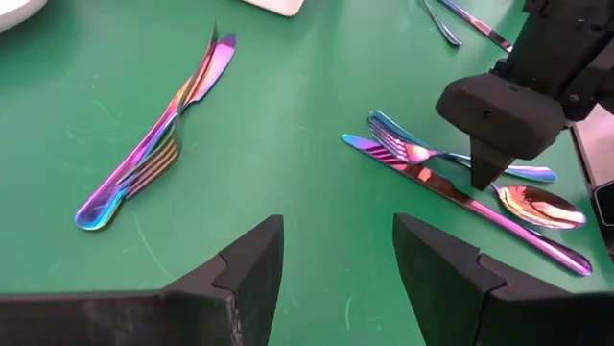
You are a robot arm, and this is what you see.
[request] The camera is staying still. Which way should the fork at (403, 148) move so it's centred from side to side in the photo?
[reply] left
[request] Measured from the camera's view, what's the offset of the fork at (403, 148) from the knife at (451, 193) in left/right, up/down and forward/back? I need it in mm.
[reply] 37 mm to the left, 40 mm up and 15 mm forward
